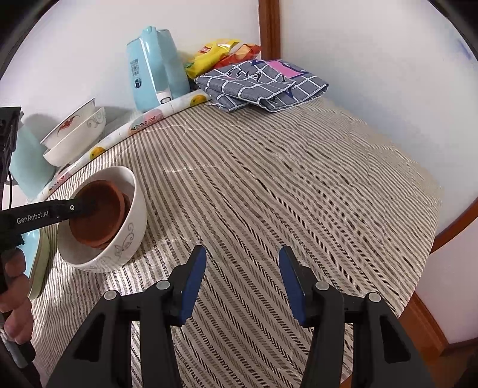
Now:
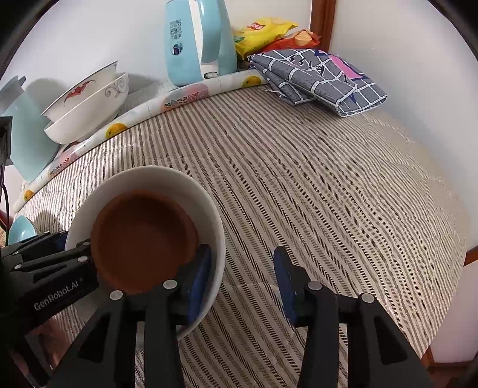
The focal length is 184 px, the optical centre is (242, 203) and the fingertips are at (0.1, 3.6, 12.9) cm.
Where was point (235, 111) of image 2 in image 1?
[182, 126]
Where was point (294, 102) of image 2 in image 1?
[228, 109]
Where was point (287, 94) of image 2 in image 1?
[223, 104]
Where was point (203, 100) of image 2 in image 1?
[160, 121]
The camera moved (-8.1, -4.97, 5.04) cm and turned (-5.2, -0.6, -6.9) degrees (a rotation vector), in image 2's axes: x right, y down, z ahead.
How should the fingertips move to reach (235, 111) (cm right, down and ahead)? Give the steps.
Match in image 1: (182, 126)
Lens distortion: too large to triangulate
Depth ≈ 25.1 cm
Right of the camera ≈ -1.1 cm
Down from the camera ≈ -13.8 cm
Offset = (right, down, depth) - fingertips = (-1.1, -13.8, 25.1) - (0.1, 3.6, 12.9) = (-1.2, -17.4, 12.2) cm
Between the fingers? no
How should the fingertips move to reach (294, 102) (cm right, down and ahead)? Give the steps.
Match in image 1: (228, 109)
Lens distortion: too large to triangulate
Depth ≈ 25.5 cm
Right of the camera ≈ 8.2 cm
Down from the camera ≈ -16.2 cm
Offset = (right, down, depth) - fingertips = (8.2, -16.2, 25.5) - (0.1, 3.6, 12.9) = (8.1, -19.8, 12.6) cm
Between the fingers? no
